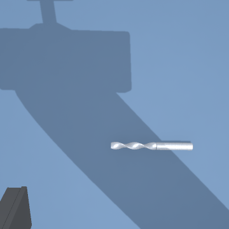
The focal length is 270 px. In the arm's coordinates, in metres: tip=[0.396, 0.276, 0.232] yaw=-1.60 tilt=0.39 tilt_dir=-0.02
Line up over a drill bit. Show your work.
Drill bit: pixel (154, 146)
Going straight down, the gripper lands at: (116, 132)
Offset right in the image ≈ 0.047 m
Offset up in the image ≈ -0.016 m
Image right, in the arm's axes = (cos(yaw), sin(yaw)) = (cos(-1.60), sin(-1.60)) = (-0.029, -1.000)
Image up, in the arm's axes = (-sin(yaw), cos(yaw)) = (1.000, -0.029)
Move = offset right * image right + offset up * image up = 0.047 * (-0.029, -1.000) + (-0.016) * (1.000, -0.029) = (-0.017, -0.047) m
Target = tip + move = (0.396, 0.276) + (-0.017, -0.047) = (0.379, 0.229) m
Distance to move = sqrt((-0.017)^2 + (-0.047)^2) = 0.050 m
Already lined up (within 0.02 m)? 0.050 >= 0.02, so no
